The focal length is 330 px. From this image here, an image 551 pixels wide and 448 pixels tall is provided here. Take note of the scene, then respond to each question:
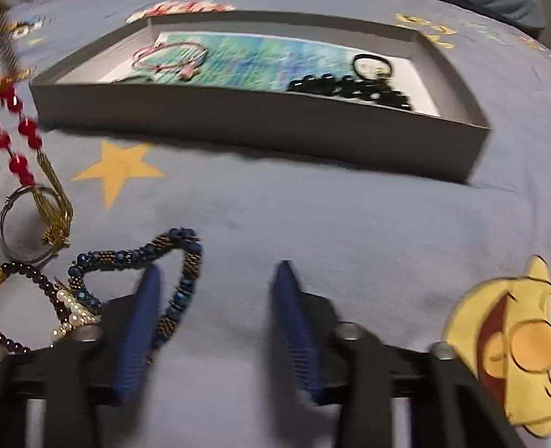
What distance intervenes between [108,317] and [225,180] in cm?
9.2

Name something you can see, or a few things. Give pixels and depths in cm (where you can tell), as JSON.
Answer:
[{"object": "tray", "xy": [452, 83], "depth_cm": 19.1}, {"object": "blue beaded bracelet", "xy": [185, 269]}, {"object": "necklace", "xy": [0, 126]}, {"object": "dark bead bracelet", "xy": [18, 306]}, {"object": "silver ring", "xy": [24, 226]}]

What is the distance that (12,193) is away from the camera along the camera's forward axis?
147 millimetres

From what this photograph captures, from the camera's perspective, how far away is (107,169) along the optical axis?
0.522 ft

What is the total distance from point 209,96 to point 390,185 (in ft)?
0.328

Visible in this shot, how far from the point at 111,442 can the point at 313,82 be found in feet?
0.775

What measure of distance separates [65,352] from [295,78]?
9.33 inches

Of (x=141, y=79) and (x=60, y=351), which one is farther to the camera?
(x=141, y=79)

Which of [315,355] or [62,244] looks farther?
[62,244]

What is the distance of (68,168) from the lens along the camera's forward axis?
0.159 m

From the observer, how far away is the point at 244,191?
15.3cm

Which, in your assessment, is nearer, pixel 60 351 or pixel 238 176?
pixel 60 351

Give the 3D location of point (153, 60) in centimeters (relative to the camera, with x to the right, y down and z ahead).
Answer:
(-11.1, -15.4, 26.3)

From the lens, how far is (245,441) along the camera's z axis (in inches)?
3.97

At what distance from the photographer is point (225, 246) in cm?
13.9

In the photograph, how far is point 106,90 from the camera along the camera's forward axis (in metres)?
0.155

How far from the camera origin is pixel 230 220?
145 millimetres

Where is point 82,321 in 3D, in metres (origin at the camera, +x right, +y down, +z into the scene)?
(-0.079, 0.044, 0.116)
